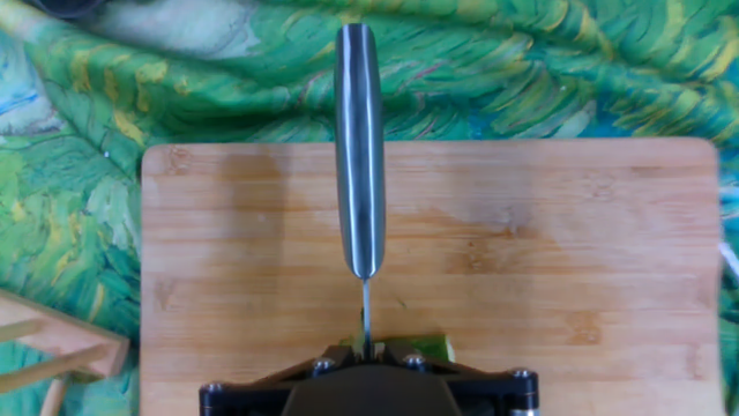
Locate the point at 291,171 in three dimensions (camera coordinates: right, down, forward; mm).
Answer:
(-50, -26, 312)

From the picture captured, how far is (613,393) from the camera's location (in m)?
0.299

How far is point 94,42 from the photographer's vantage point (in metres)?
0.296

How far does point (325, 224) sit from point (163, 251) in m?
0.098

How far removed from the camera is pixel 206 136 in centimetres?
32.2

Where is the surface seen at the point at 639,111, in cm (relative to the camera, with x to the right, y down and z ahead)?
(16.1, -6.3, 31.8)

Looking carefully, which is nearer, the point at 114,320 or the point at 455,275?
the point at 455,275

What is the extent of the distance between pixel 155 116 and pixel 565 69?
247mm

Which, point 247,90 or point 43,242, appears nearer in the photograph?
point 247,90

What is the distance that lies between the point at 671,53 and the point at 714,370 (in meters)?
0.193

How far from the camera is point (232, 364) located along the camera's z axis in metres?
0.307

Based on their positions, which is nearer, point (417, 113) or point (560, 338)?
point (560, 338)

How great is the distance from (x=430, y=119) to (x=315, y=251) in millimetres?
108

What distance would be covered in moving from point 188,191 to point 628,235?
261 mm

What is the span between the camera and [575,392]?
29.9cm

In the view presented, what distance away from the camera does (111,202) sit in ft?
1.079

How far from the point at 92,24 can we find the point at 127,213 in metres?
0.121

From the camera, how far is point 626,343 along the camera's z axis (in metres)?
0.300

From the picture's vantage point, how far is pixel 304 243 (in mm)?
310

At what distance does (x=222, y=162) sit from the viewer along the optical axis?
0.313 metres

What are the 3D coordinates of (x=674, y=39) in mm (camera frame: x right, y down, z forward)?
(188, -110, 328)
